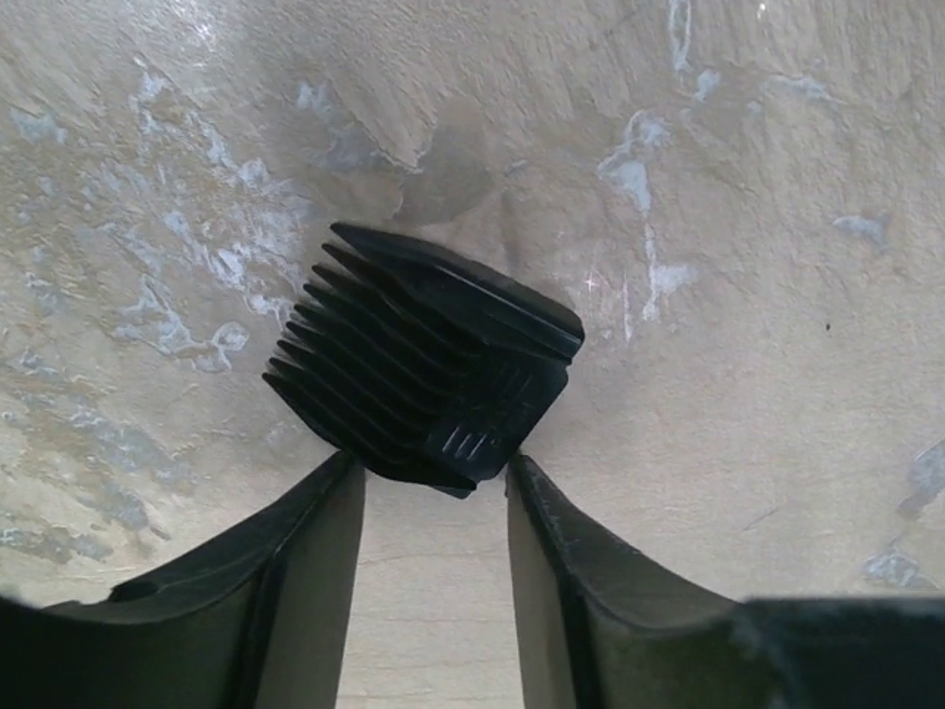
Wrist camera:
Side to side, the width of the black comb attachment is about 55 millimetres.
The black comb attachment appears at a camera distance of 126 millimetres.
